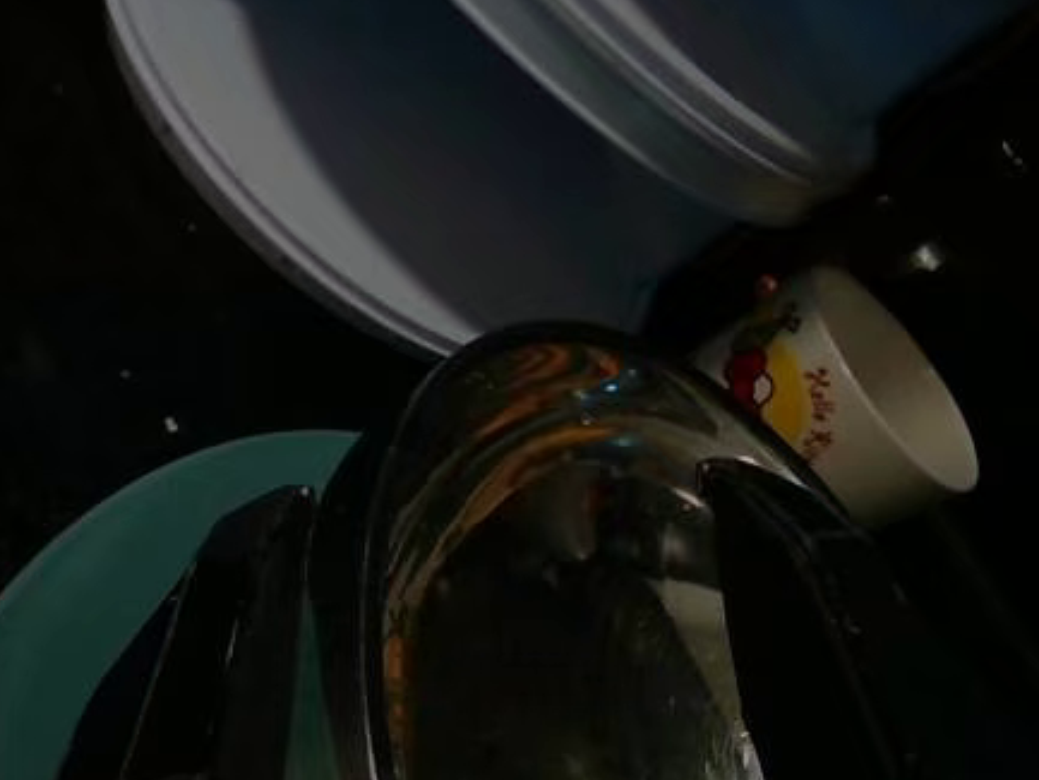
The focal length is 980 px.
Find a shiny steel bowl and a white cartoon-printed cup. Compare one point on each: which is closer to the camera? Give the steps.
Shiny steel bowl: pixel (596, 634), depth ≈ 17.3 cm
White cartoon-printed cup: pixel (860, 397), depth ≈ 32.5 cm
Comparison: 17.3 < 32.5
Answer: shiny steel bowl
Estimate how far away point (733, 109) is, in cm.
21.1
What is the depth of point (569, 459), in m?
0.172
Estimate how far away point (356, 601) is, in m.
0.103
